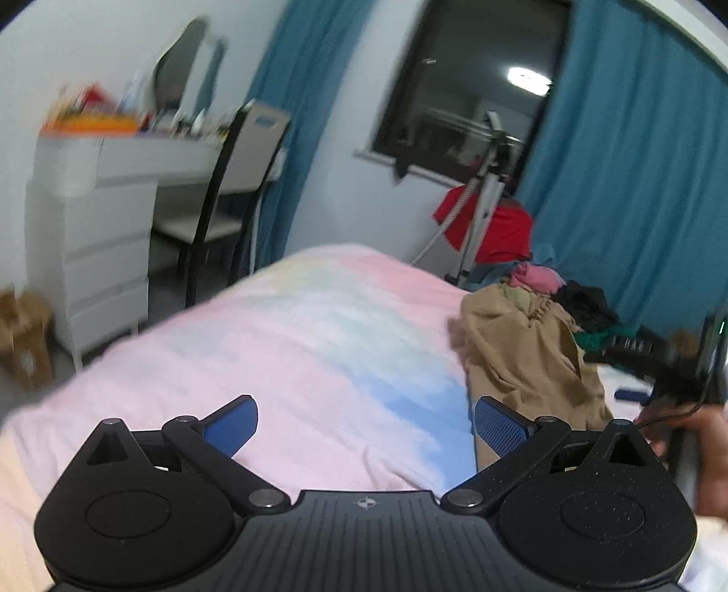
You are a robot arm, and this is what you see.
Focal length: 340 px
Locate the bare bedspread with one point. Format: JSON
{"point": [296, 328]}

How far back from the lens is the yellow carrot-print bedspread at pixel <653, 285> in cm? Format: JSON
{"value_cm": null}

